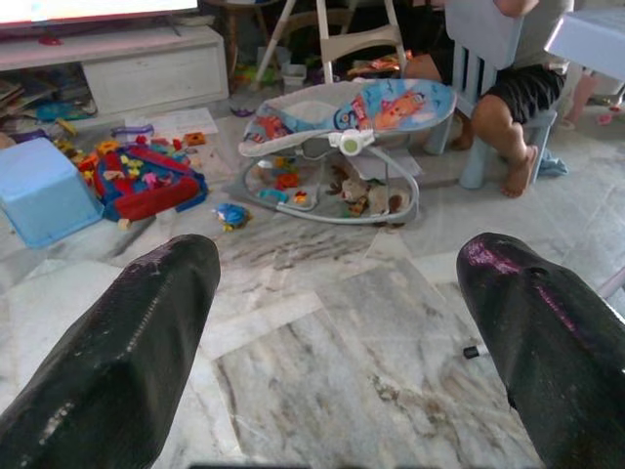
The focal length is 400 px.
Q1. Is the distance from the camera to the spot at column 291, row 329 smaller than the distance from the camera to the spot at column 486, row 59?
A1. yes

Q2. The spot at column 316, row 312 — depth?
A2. 1.04 m

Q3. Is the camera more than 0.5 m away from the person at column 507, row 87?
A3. yes

